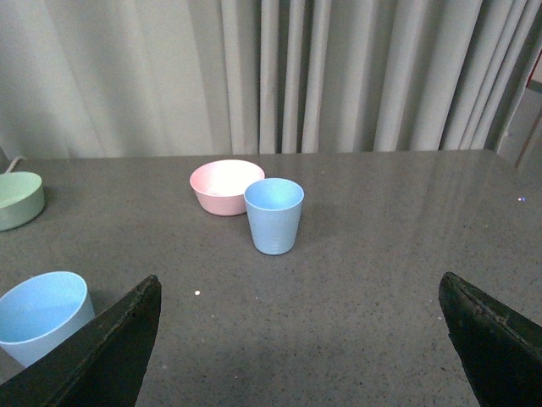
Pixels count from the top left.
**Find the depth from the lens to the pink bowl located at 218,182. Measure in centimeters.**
That's 58.4 cm.

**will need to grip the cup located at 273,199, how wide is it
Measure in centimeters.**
About 6.3 cm, judging by the image.

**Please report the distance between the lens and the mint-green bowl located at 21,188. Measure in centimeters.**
About 55.2 cm.

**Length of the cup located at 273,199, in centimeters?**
Best guess, 10.3 cm.

